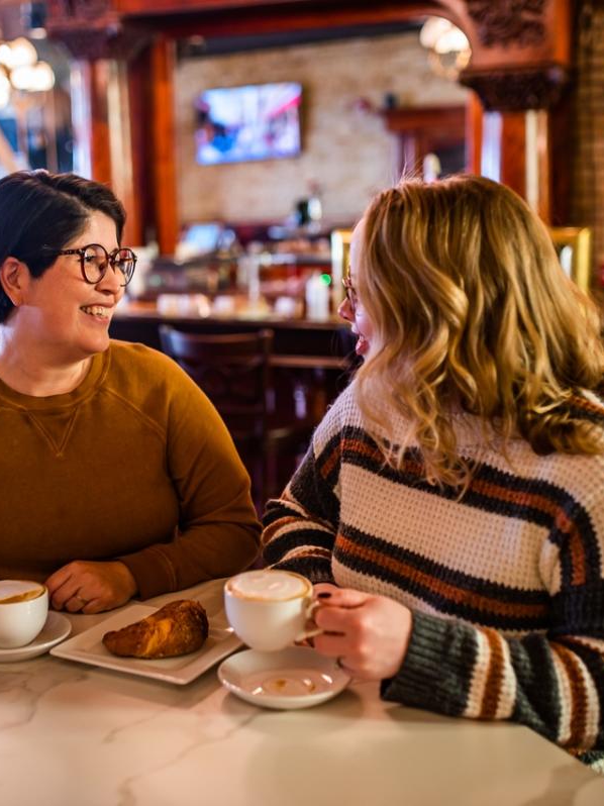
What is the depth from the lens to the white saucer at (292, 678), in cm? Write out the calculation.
Opposite edges: (219, 681), (349, 676)
Real span across the view ~ 16.0 cm
Apparent span = sqrt((349 - 219)**2 + (681 - 676)**2) = 130 px
Focal length ~ 1070 px
Distance = focal length * real span / apparent span = 1070 * 16.0 / 130 = 131.7 cm
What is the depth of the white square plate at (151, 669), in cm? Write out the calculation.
Opposite edges: (51, 653), (240, 642)
Real span across the view ~ 24.8 cm
Apparent span = sqrt((240 - 51)**2 + (653 - 642)**2) = 189 px
Distance = focal length * real span / apparent span = 1070 * 24.8 / 189 = 140.4 cm
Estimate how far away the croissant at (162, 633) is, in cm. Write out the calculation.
Opposite edges: (111, 654), (204, 608)
Real span across the view ~ 13.6 cm
Apparent span = sqrt((204 - 111)**2 + (654 - 608)**2) = 104 px
Distance = focal length * real span / apparent span = 1070 * 13.6 / 104 = 139.9 cm
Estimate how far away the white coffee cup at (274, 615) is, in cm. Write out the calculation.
Opposite edges: (223, 603), (314, 603)
Real span across the view ~ 10.3 cm
Apparent span = 314 - 223 = 91 px
Distance = focal length * real span / apparent span = 1070 * 10.3 / 91 = 121.1 cm
